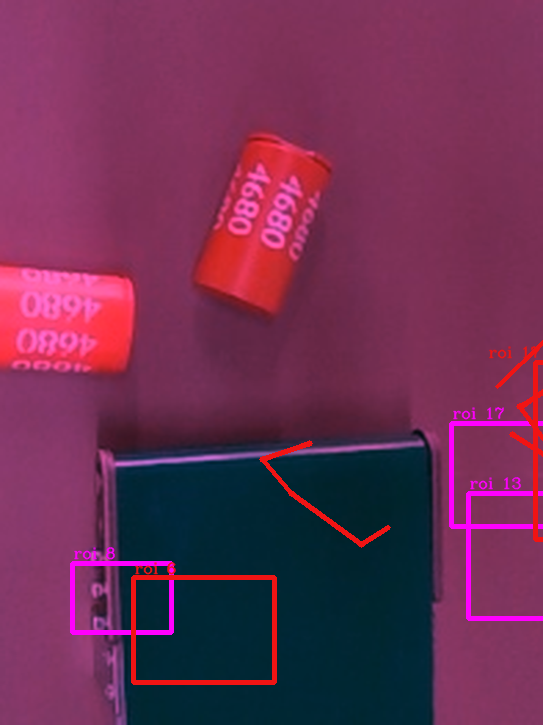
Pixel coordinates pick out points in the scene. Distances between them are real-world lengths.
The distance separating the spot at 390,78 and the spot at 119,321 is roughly 20.4 centimetres.
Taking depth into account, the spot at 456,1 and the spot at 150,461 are 30.6 centimetres apart.
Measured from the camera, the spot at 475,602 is 59.8 centimetres away.
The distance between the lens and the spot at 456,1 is 57.9 centimetres.
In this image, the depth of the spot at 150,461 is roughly 46.9 centimetres.
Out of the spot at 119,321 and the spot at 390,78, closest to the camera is the spot at 119,321.
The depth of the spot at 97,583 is 51.3 centimetres.
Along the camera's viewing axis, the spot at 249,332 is 55.1 centimetres out.
